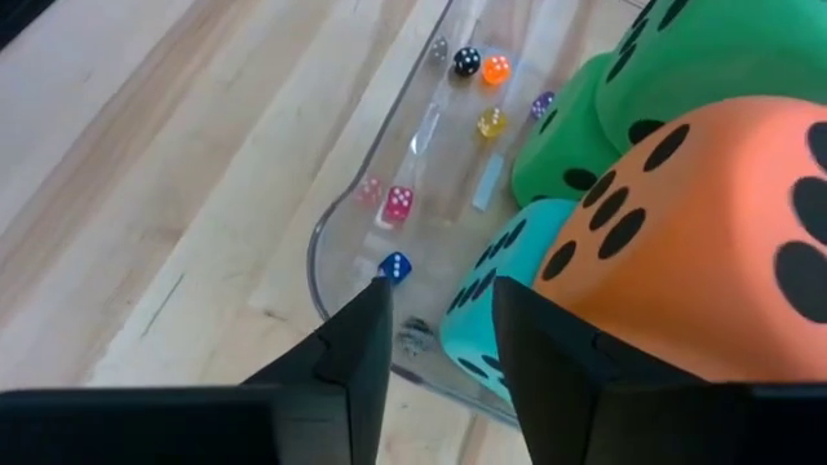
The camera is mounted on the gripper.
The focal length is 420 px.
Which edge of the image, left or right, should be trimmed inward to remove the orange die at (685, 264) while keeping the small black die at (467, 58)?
Right
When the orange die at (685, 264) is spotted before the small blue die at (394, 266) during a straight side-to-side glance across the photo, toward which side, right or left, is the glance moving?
Left
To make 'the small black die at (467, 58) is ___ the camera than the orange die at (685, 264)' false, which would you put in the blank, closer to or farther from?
Closer to
